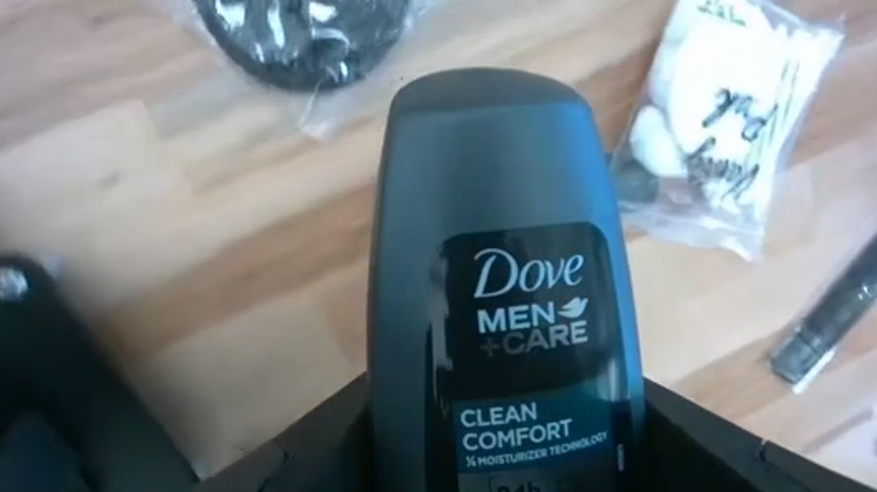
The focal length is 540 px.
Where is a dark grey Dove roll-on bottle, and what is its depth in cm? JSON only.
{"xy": [506, 381], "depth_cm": 7.3}
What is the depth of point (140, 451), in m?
0.20
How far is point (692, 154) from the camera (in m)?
0.23
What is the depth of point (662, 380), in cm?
28.9
